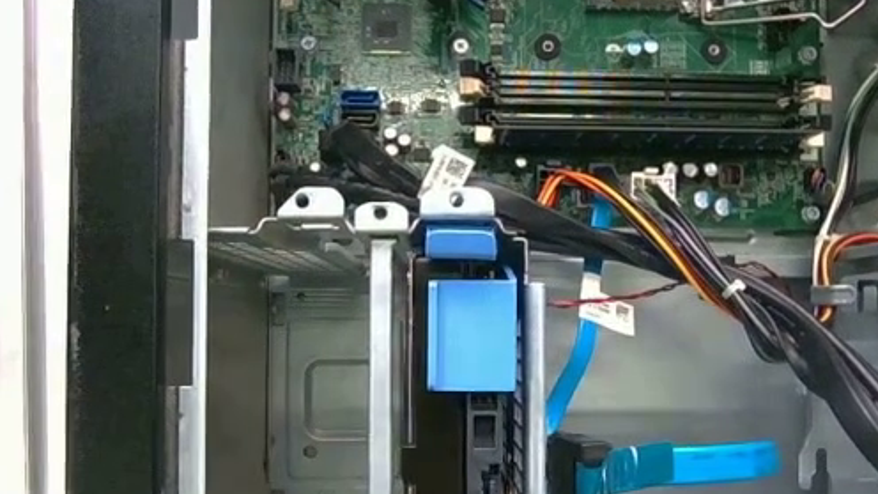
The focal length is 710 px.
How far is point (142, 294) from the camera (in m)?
0.145
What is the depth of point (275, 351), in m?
0.313
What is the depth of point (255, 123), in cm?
27.2
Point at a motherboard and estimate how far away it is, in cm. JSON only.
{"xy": [500, 16], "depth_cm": 30.7}
